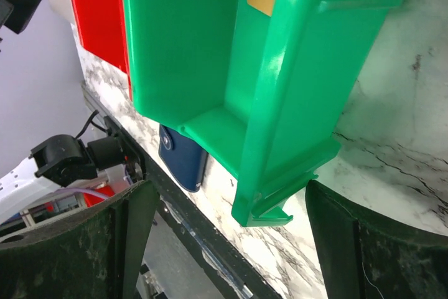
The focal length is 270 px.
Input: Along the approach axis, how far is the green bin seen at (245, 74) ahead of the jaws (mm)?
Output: Around 98 millimeters.
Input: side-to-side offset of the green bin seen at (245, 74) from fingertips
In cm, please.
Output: Right by 1.1 centimeters.
